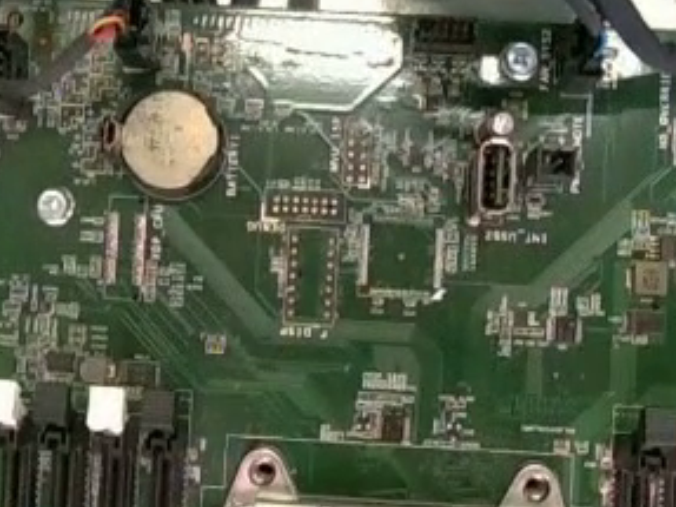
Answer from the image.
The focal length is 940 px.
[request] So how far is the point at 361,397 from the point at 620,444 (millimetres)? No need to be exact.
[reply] 54 mm
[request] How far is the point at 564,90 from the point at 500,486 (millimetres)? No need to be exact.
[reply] 83 mm
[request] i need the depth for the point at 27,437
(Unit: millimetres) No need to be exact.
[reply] 180 mm
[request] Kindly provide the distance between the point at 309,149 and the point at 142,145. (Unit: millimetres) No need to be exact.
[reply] 34 mm
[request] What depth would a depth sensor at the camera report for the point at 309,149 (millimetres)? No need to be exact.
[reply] 196 mm
